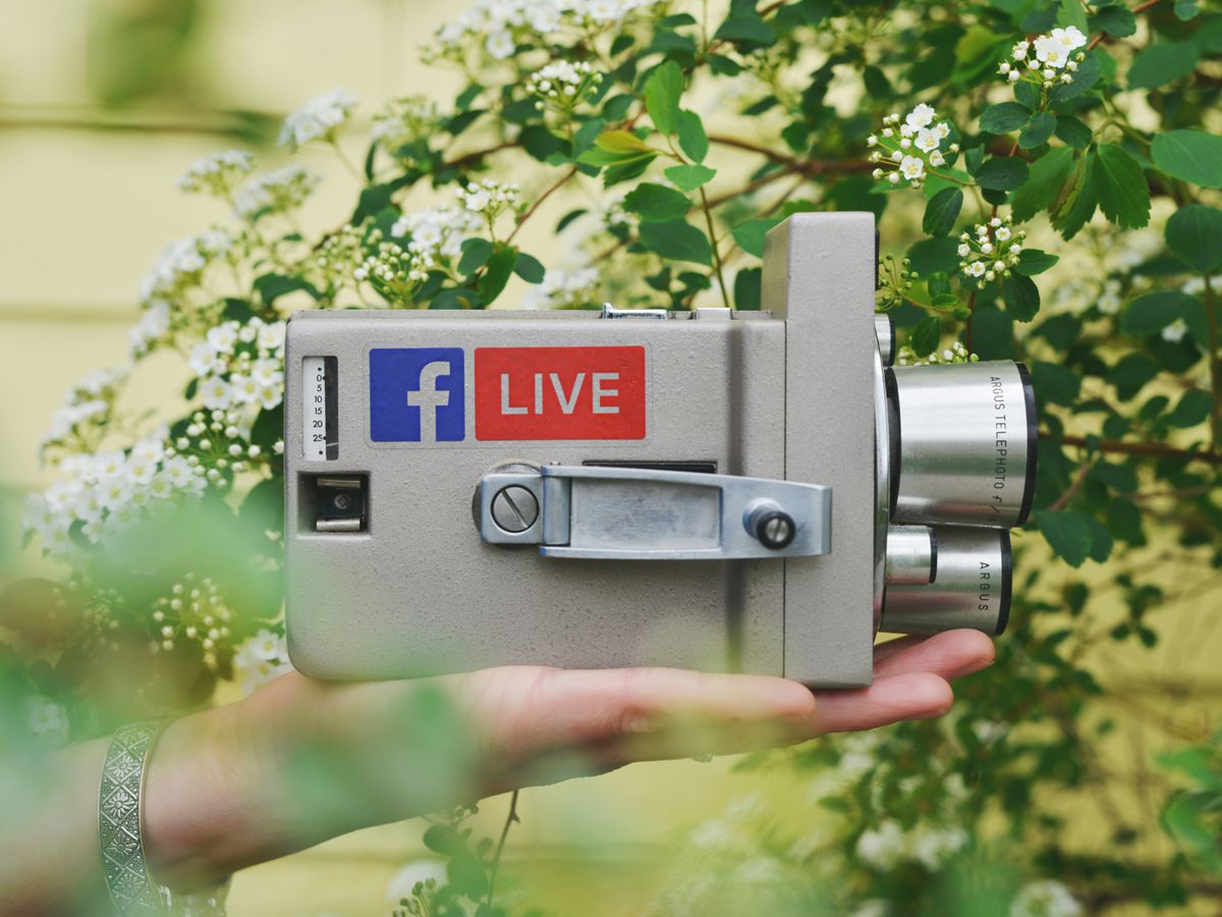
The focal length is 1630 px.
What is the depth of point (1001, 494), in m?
0.371
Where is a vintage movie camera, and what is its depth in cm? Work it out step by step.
Position in the image: (646, 482)
Edge pixels: (291, 500), (1031, 464)
Span in pixels = sqrt((1031 - 291)^2 + (500 - 464)^2) = 741 px
Real span ≈ 16.4 cm
Depth = focal length * real span / span in pixels = 1630 * 16.4 / 741 = 36.1 cm
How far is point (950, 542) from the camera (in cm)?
38.8
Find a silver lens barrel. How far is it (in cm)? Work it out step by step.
Position in the image: (961, 444)
Edge pixels: (957, 363), (965, 525)
Span in pixels = sqrt((965 - 957)^2 + (525 - 363)^2) = 162 px
Real span ≈ 3.7 cm
Depth = focal length * real span / span in pixels = 1630 * 3.7 / 162 = 37.2 cm
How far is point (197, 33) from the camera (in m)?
0.202
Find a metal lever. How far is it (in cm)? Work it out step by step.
Position in the image: (653, 514)
Edge pixels: (479, 506), (829, 521)
Span in pixels = sqrt((829 - 479)^2 + (521 - 506)^2) = 350 px
Real span ≈ 7.7 cm
Depth = focal length * real span / span in pixels = 1630 * 7.7 / 350 = 35.9 cm
